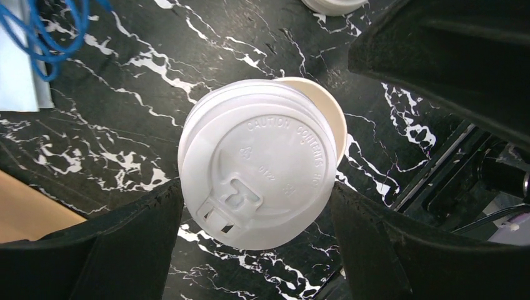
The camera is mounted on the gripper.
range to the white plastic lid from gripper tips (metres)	0.024
